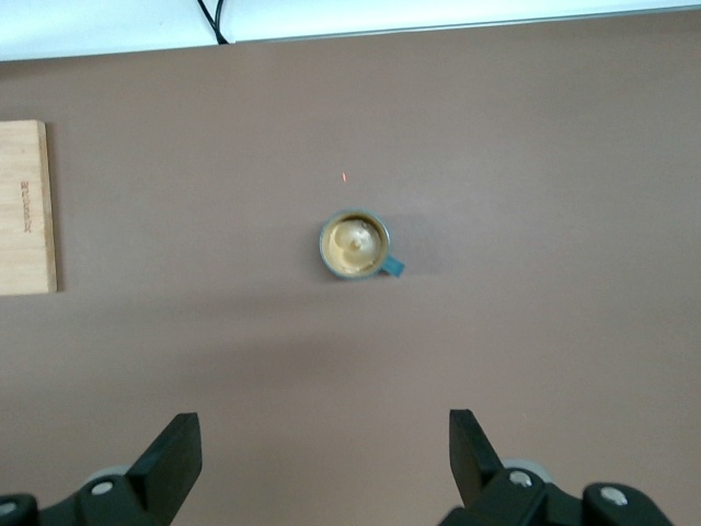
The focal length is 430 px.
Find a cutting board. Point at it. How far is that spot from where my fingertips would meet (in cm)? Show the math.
Where the fingertips would meet: at (325, 419), depth ≈ 16.4 cm
Cutting board: at (27, 260), depth ≈ 58.1 cm
Forward = object depth - fingertip depth = 58.1 - 16.4 = 41.7 cm
Right of the fingertips ≈ -43.9 cm
Down from the fingertips ≈ -6.6 cm
Straight-line distance = √(forward² + right² + down²) = √(41.7² + (-43.9)² + (-6.6)²) = 60.9 cm
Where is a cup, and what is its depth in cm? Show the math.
Location: (354, 240)
Edges: (320, 246), (389, 242)
Size in pixels = √((389 - 320)² + (246 - 242)²) = 69 px
Physical size ≈ 9.1 cm
Distance from the camera = focal length · physical size / size in pixels = 430 · 9.1 / 69 = 56.7 cm
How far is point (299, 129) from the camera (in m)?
0.582
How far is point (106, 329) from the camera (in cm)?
59.7
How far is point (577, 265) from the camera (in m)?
0.578
